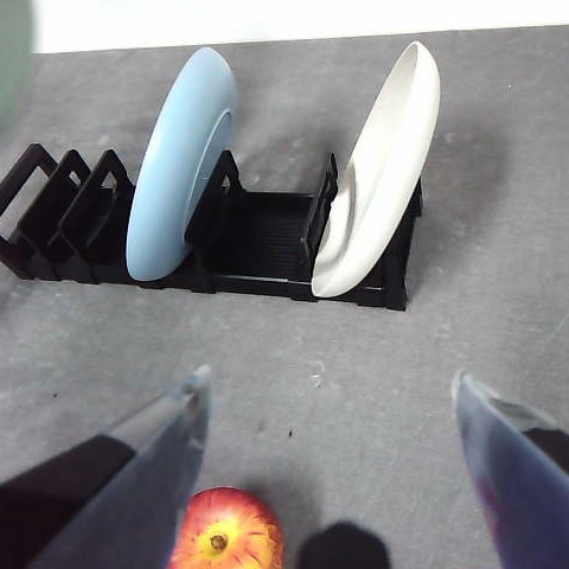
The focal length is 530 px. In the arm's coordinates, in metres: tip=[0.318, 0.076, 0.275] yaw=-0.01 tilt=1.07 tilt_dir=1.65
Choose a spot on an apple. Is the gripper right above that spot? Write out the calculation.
Apple: pixel (227, 529)
Going straight down, the gripper lands: below the image
Error right in the image: about -0.092 m
Error up in the image: about 0.024 m
Image right, in the arm's axes = (cos(yaw), sin(yaw)) = (cos(-0.01), sin(-0.01)) = (1.000, -0.010)
Image up, in the arm's axes = (-sin(yaw), cos(yaw)) = (0.010, 1.000)
Move = error right * image right + error up * image up = -0.092 * (1.000, -0.010) + 0.024 * (0.010, 1.000) = (-0.092, 0.025) m
New position = tip + move = (0.318, 0.076) + (-0.092, 0.025) = (0.226, 0.101) m
Distance to move = sqrt((-0.092)^2 + 0.025^2) = 0.095 m
Lined up (within 0.02 m)? 0.095 >= 0.02, so no
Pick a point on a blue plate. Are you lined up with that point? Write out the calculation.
Blue plate: pixel (181, 157)
Going straight down, the gripper lands: below the image
Error right in the image: about -0.120 m
Error up in the image: about 0.233 m
Image right, in the arm's axes = (cos(yaw), sin(yaw)) = (cos(-0.01), sin(-0.01)) = (1.000, -0.010)
Image up, in the arm's axes = (-sin(yaw), cos(yaw)) = (0.010, 1.000)
Move = error right * image right + error up * image up = -0.120 * (1.000, -0.010) + 0.233 * (0.010, 1.000) = (-0.118, 0.234) m
New position = tip + move = (0.318, 0.076) + (-0.118, 0.234) = (0.200, 0.310) m
Distance to move = sqrt((-0.118)^2 + 0.234^2) = 0.262 m
Lined up (within 0.02 m)? 0.262 >= 0.02, so no
